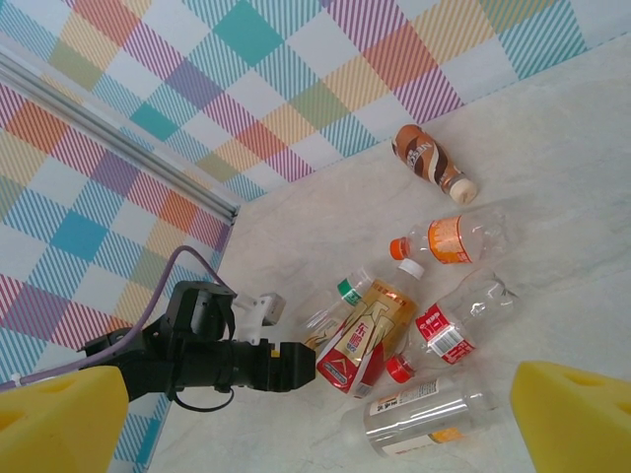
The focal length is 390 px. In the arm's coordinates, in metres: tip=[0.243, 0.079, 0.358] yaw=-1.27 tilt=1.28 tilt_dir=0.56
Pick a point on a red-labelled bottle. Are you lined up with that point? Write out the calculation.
Red-labelled bottle: at (444, 330)
Spot straight below the gripper: below the picture
Offset right in the picture ≈ -0.075 m
Offset up in the picture ≈ 0.157 m
Picture right, in the arm's axes = (cos(yaw), sin(yaw)) = (cos(-1.27), sin(-1.27)) = (0.296, -0.955)
Picture up, in the arm's axes = (-sin(yaw), cos(yaw)) = (0.955, 0.296)
Move = offset right * picture right + offset up * picture up = -0.075 * (0.296, -0.955) + 0.157 * (0.955, 0.296) = (0.128, 0.118) m
Target = tip + move = (0.243, 0.079) + (0.128, 0.118) = (0.371, 0.197) m
Length of the move = sqrt(0.128^2 + 0.118^2) = 0.174 m
Lined up (within 0.02 m)? 0.174 >= 0.02, so no
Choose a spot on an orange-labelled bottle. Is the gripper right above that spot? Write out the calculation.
Orange-labelled bottle: at (454, 236)
Spot straight below the gripper: below the picture
Offset right in the picture ≈ -0.036 m
Offset up in the picture ≈ 0.262 m
Picture right, in the arm's axes = (cos(yaw), sin(yaw)) = (cos(-1.27), sin(-1.27)) = (0.296, -0.955)
Picture up, in the arm's axes = (-sin(yaw), cos(yaw)) = (0.955, 0.296)
Move = offset right * picture right + offset up * picture up = -0.036 * (0.296, -0.955) + 0.262 * (0.955, 0.296) = (0.240, 0.112) m
Target = tip + move = (0.243, 0.079) + (0.240, 0.112) = (0.483, 0.191) m
Length of the move = sqrt(0.240^2 + 0.112^2) = 0.265 m
Lined up (within 0.02 m)? 0.265 >= 0.02, so no
